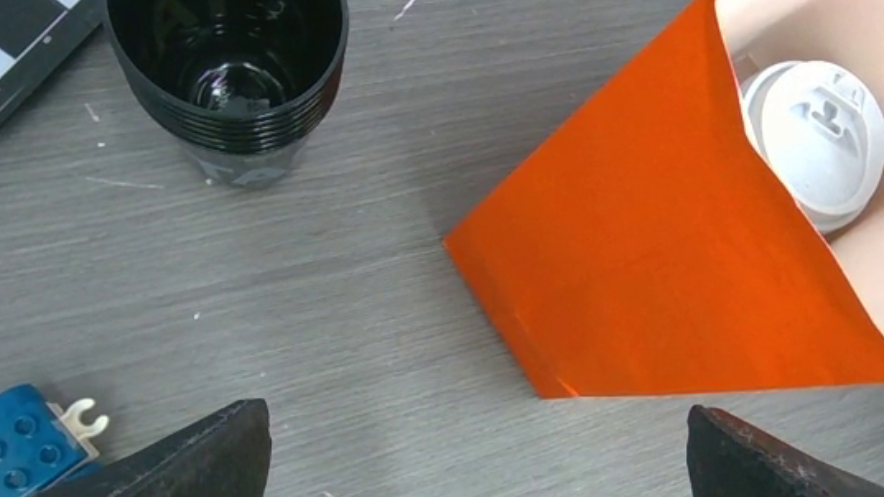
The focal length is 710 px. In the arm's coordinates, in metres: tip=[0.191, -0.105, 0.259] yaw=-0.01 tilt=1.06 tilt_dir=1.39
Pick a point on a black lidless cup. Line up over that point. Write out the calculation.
Black lidless cup: pixel (224, 2)
Where the gripper would land: (352, 436)
Error right in the image ~ -0.071 m
Error up in the image ~ 0.192 m
Image right, in the arm's axes = (cos(yaw), sin(yaw)) = (cos(-0.01), sin(-0.01)) = (1.000, -0.010)
Image up, in the arm's axes = (-sin(yaw), cos(yaw)) = (0.010, 1.000)
Move = error right * image right + error up * image up = -0.071 * (1.000, -0.010) + 0.192 * (0.010, 1.000) = (-0.069, 0.193) m
New position = tip + move = (0.191, -0.105) + (-0.069, 0.193) = (0.122, 0.088) m
Distance to move = sqrt((-0.069)**2 + 0.193**2) = 0.205 m
Already lined up (within 0.02 m)? 0.205 >= 0.02, so no
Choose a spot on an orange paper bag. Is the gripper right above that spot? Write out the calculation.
Orange paper bag: pixel (660, 282)
Where the gripper would land: (352, 436)
Error right in the image ~ 0.084 m
Error up in the image ~ 0.050 m
Image right, in the arm's axes = (cos(yaw), sin(yaw)) = (cos(-0.01), sin(-0.01)) = (1.000, -0.010)
Image up, in the arm's axes = (-sin(yaw), cos(yaw)) = (0.010, 1.000)
Move = error right * image right + error up * image up = 0.084 * (1.000, -0.010) + 0.050 * (0.010, 1.000) = (0.085, 0.049) m
New position = tip + move = (0.191, -0.105) + (0.085, 0.049) = (0.276, -0.056) m
Distance to move = sqrt(0.085**2 + 0.049**2) = 0.098 m
Lined up (within 0.02 m)? 0.098 >= 0.02, so no
